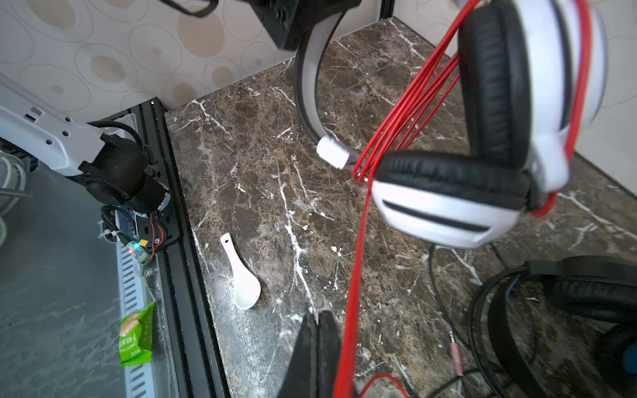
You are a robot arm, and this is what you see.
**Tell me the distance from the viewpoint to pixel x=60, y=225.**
44.1 cm

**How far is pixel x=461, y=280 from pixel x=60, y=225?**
74.0 cm

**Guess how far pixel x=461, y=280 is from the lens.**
34.4 cm

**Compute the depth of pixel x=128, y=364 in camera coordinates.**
31.1 cm

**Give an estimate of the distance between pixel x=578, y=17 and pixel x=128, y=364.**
53.2 cm

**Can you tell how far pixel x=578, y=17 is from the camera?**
10.6 cm

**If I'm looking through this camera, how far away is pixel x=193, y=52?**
56.2 cm

